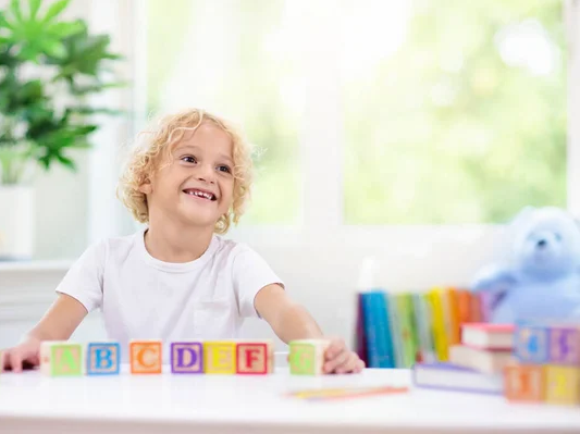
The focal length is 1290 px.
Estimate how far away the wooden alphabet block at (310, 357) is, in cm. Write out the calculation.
Edges: (288, 344), (328, 344)
True span ≈ 5.0 cm
Span in the image = 328 - 288 = 40 px
Depth = focal length · true span / span in the image = 1290 · 5.0 / 40 = 161.2 cm
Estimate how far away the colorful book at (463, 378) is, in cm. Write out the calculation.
Edges: (412, 372), (502, 381)
True span ≈ 10.3 cm
Span in the image = √((502 - 412)² + (381 - 372)²) = 90 px
Depth = focal length · true span / span in the image = 1290 · 10.3 / 90 = 147.6 cm
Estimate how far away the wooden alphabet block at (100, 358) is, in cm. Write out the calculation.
Edges: (86, 358), (119, 358)
True span ≈ 4.2 cm
Span in the image = 119 - 86 = 33 px
Depth = focal length · true span / span in the image = 1290 · 4.2 / 33 = 164.2 cm
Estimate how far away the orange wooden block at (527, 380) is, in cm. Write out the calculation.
Edges: (503, 382), (546, 382)
True span ≈ 4.6 cm
Span in the image = 546 - 503 = 43 px
Depth = focal length · true span / span in the image = 1290 · 4.6 / 43 = 138.0 cm
